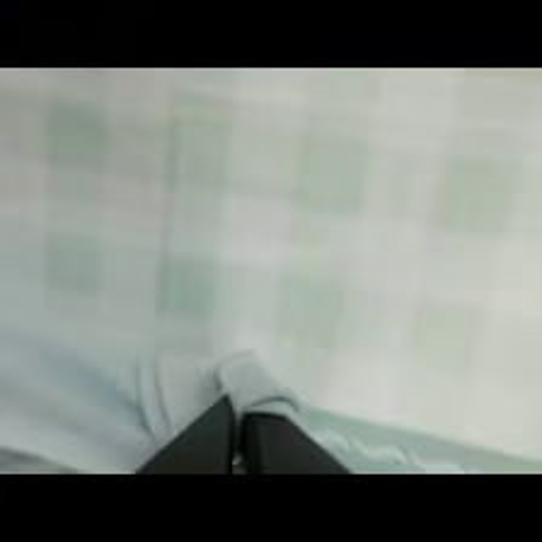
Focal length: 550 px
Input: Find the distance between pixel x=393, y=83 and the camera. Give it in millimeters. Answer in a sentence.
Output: The depth of pixel x=393, y=83 is 309mm.
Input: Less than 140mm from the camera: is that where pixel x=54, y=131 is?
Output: No
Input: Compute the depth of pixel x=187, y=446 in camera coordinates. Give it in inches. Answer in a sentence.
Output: The z-distance from the camera to pixel x=187, y=446 is 5.8in.
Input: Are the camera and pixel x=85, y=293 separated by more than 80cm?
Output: No
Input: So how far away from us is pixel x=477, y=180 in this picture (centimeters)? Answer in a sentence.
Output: From the lens, pixel x=477, y=180 is about 31.2cm away.
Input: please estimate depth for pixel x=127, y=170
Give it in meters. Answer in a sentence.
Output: Pixel x=127, y=170 appears at a camera distance of 0.351m.
